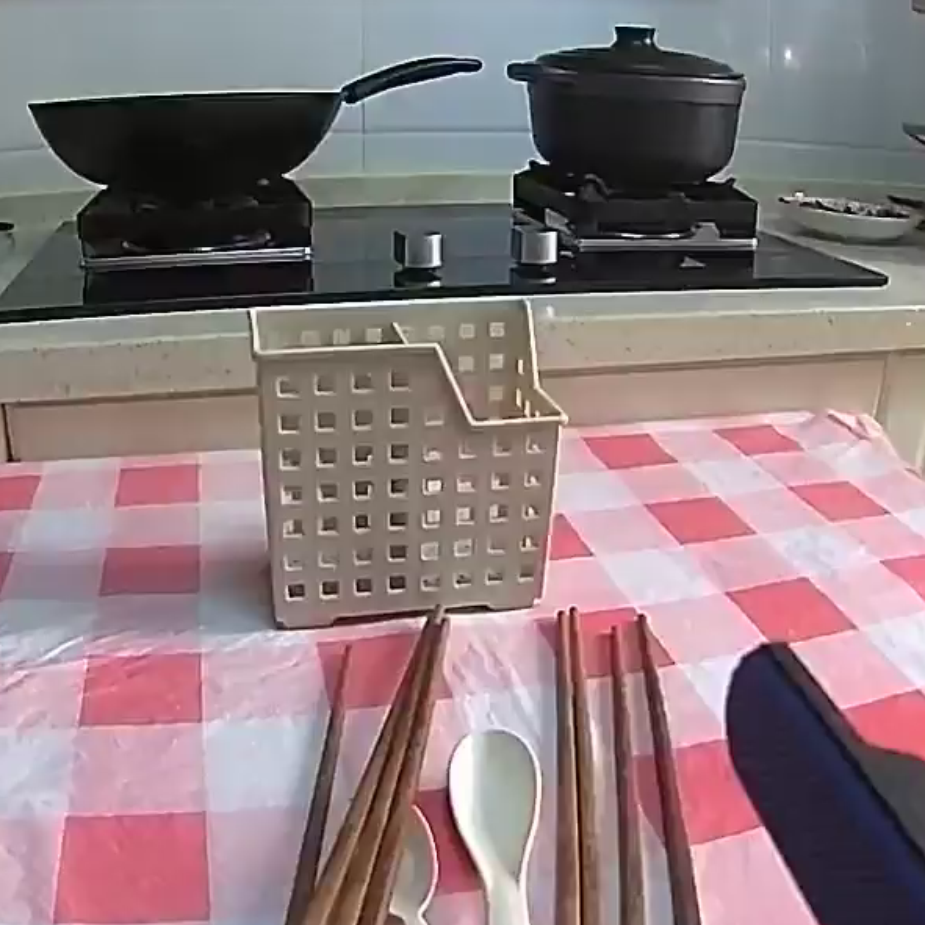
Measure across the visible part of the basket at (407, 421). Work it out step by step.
Real span ≈ 14.3 cm
Edges: (263, 469), (557, 447)
Span in pixels = √((557 − 263)² + (469 − 447)²) = 295 px
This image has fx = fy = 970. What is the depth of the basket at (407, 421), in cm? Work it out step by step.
Distance = focal length × real span / span in pixels = 970 × 14.3 / 295 = 47.0 cm
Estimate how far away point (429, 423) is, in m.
0.454
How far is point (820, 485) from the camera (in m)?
0.619
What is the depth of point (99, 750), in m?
0.391
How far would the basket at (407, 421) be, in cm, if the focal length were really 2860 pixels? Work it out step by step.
Distance = focal length × real span / span in pixels = 2860 × 14.3 / 295 = 138.6 cm
